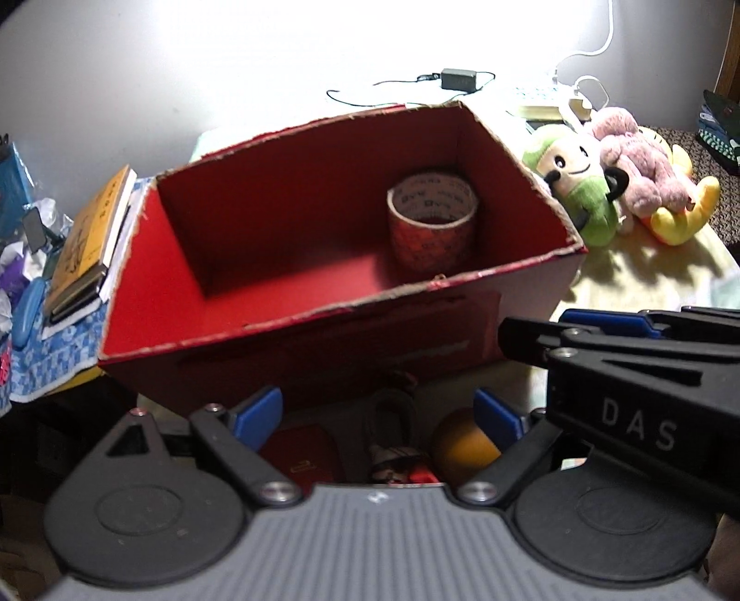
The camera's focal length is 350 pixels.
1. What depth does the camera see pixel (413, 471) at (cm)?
Approx. 19.0 centimeters.
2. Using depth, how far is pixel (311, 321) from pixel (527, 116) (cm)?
Approx. 52.0 centimeters.
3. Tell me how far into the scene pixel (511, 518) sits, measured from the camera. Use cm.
Approx. 5.5 centimeters.
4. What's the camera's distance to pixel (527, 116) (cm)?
Approx. 46.5 centimeters.
